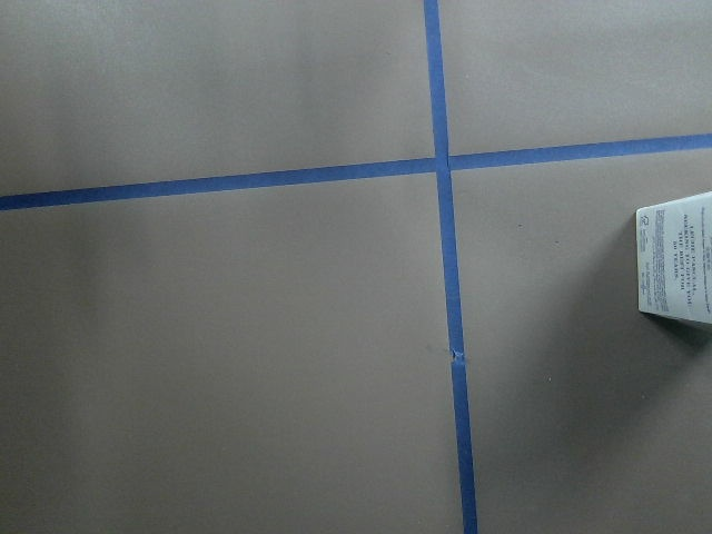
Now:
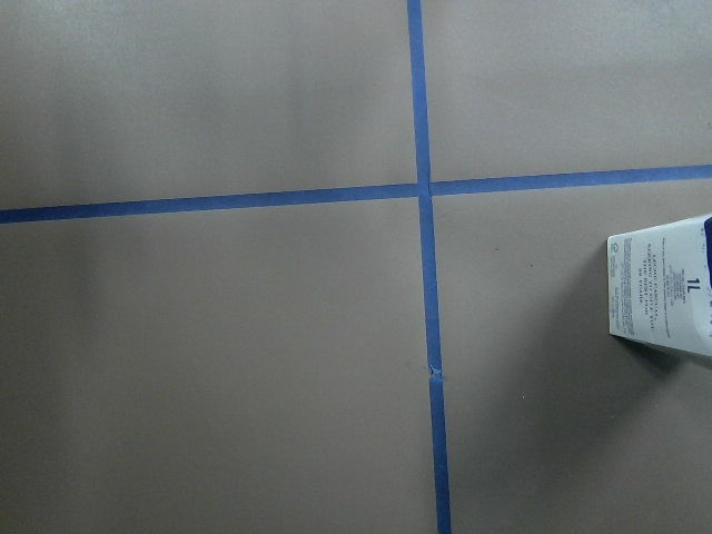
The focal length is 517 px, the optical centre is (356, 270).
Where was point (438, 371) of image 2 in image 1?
[461, 353]
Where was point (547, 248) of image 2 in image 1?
[573, 223]
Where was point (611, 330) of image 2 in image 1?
[640, 308]
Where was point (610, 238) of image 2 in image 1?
[639, 211]
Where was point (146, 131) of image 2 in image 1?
[147, 110]
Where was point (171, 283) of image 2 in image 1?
[179, 269]
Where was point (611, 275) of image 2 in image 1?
[640, 250]
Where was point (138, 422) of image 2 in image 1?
[149, 414]
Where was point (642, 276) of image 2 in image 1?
[677, 249]
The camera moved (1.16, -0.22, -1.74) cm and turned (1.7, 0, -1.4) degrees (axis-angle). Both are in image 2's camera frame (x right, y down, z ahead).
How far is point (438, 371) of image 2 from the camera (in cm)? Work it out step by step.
Match in image 1: (461, 353)
Lens distortion: small
Corrected for the turn = (461, 353) rotated by (-1.7, 0, 1.4) degrees = (459, 371)
Parallax in x = 459 − 438 = 21 px
Pixels from centre = 459 − 356 = 103 px
Depth = (focal length × move right − pixels from centre × move ahead) / parallax = (517 × 1.16 − 103 × (-1.74)) / 21 = (599.72 − (-179.22)) / 21 = 778.94 / 21 = 37.1 cm
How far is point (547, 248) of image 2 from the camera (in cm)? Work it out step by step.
Match in image 1: (573, 223)
Lens distortion: small
Corrected for the turn = (573, 223) rotated by (-1.7, 0, 1.4) degrees = (573, 244)
Parallax in x = 573 − 547 = 26 px
Pixels from centre = 573 − 356 = 217 px
Depth = (focal length × move right − pixels from centre × move ahead) / parallax = (517 × 1.16 − 217 × (-1.74)) / 26 = (599.72 − (-377.58)) / 26 = 977.3 / 26 = 37.6 cm
